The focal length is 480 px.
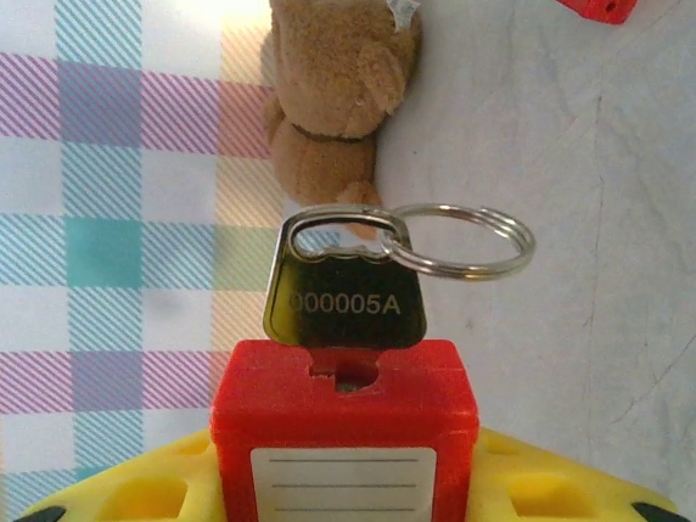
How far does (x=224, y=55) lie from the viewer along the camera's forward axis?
22.26 inches

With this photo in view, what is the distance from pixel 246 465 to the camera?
0.224 feet

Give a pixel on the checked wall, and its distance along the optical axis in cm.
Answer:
[107, 162], 56.3 cm

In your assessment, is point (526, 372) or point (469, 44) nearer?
point (526, 372)

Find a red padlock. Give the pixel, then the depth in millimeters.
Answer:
(343, 393), 69 millimeters

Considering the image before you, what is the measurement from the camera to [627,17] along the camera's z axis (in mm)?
200

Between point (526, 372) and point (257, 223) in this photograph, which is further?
point (257, 223)

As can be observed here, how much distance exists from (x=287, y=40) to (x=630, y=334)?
12.98 inches

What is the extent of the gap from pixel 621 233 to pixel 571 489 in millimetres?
159

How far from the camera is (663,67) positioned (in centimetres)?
18.2

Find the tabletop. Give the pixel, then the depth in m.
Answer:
(593, 284), 0.210 m

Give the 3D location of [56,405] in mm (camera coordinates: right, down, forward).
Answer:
(-384, 191, 615)

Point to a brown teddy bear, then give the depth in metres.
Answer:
(332,89), 0.396 metres

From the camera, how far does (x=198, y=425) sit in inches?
26.40

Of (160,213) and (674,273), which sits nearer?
(674,273)

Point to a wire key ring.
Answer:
(461,241)

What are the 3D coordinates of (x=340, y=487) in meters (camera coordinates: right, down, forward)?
(-0.001, 0.034, 0.070)

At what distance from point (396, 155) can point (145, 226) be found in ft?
1.090

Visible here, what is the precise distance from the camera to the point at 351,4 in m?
0.377

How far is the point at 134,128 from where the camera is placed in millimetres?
561

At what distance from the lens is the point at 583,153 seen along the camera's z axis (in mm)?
220

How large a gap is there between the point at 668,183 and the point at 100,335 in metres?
0.627
